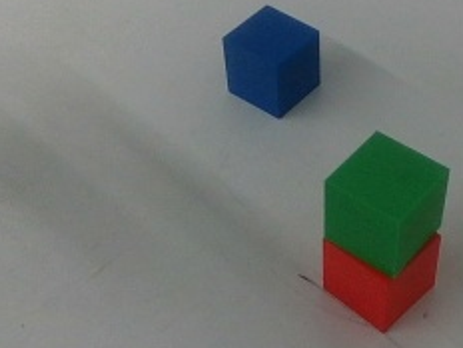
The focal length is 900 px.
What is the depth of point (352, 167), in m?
0.492
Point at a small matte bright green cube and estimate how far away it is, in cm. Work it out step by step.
Position in the image: (386, 189)
Opposite edges: (351, 253), (416, 150)
Size in the image = sqrt((416 - 351)^2 + (253 - 150)^2) = 122 px
Physical size: about 6.9 cm
Depth = focal length * physical size / size in the image = 900 * 6.9 / 122 = 50.9 cm
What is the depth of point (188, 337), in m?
0.540
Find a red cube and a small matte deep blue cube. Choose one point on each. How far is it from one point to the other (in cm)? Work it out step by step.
Red cube: pixel (380, 297), depth: about 52.4 cm
Small matte deep blue cube: pixel (274, 41), depth: about 63.8 cm
Gap across the image: about 18.5 cm
Depth gap = 63.8 - 52.4 = 11.4 cm
Total distance = sqrt(gap across the image^2 + depth gap^2) = sqrt(18.5^2 + 11.4^2) = 21.7 cm
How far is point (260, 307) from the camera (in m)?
0.555
